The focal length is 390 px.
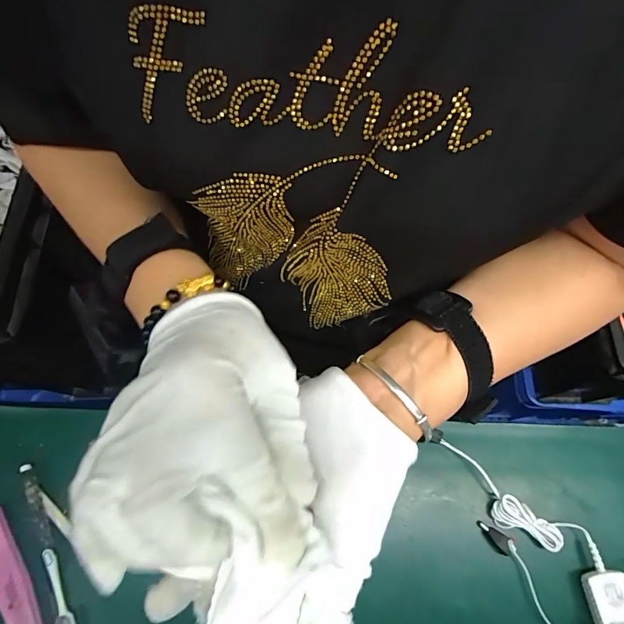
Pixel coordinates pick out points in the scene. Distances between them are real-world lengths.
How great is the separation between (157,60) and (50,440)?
49.4 cm

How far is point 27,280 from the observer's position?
0.422 m

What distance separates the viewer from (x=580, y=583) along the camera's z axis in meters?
0.403

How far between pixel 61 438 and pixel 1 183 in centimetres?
43.4

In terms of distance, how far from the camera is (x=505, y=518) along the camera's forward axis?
0.417 m

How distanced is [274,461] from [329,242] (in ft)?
0.346

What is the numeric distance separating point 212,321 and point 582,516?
0.465 metres

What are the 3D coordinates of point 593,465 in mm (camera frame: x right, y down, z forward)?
(325, 177, 443)

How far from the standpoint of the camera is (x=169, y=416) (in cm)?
16.4

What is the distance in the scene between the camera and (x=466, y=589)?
420 millimetres

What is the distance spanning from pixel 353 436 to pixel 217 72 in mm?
170

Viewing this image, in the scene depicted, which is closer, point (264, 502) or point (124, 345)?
point (264, 502)

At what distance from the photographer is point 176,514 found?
5.96 inches

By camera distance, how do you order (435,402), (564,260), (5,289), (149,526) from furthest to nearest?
(5,289) > (564,260) > (435,402) > (149,526)

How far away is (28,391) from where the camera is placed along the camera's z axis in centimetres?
70.4

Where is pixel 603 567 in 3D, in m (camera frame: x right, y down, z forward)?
(0.299, 0.262, 0.392)

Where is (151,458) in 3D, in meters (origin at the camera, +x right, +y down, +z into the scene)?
(-0.064, 0.058, 0.157)

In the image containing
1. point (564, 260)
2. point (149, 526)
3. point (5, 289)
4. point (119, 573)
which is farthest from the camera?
point (5, 289)

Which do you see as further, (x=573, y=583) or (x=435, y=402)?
(x=573, y=583)

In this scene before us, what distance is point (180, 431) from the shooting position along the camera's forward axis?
0.162 m

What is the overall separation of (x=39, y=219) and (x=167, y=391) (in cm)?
37.4

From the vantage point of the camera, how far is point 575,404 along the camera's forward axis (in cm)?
64.6

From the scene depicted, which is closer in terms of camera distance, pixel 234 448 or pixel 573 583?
pixel 234 448
